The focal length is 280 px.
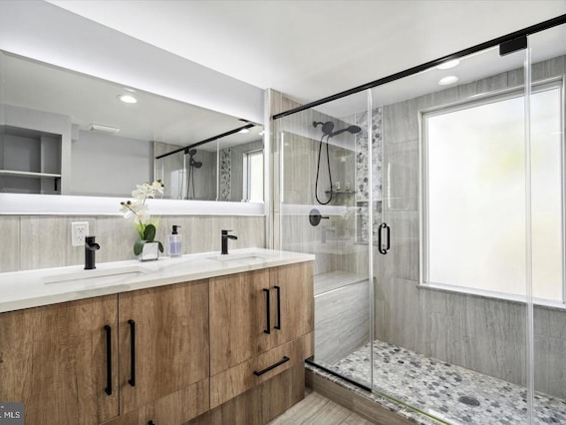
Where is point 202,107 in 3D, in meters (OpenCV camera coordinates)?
(-0.61, -0.79, 2.11)

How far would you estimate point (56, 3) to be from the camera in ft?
4.76

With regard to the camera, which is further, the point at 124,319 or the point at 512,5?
the point at 512,5

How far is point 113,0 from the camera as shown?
1465mm

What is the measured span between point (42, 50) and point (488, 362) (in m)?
3.20

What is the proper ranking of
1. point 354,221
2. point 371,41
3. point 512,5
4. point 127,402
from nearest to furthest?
point 127,402, point 512,5, point 371,41, point 354,221

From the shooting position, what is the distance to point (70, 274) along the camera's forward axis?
1.31m

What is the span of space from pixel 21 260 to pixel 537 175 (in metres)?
2.79

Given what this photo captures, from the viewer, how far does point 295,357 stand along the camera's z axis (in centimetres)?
191

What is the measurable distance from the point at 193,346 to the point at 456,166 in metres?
2.15

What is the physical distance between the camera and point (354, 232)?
7.64ft

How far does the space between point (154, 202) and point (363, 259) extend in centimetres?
158

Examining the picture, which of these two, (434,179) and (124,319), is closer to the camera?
(124,319)

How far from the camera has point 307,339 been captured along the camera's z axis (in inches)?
79.3

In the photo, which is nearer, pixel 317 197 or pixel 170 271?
pixel 170 271

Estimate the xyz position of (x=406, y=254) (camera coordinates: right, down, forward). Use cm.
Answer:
(97, 33, 225)

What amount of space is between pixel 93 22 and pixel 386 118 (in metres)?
2.00

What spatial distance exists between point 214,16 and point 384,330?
249 cm

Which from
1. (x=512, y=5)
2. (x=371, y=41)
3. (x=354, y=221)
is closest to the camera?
(x=512, y=5)

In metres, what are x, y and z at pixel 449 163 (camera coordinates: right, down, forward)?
(1.25, -0.37, 2.17)

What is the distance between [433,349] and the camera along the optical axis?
217cm

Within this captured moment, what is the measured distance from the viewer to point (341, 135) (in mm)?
2432

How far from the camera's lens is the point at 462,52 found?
62.4 inches
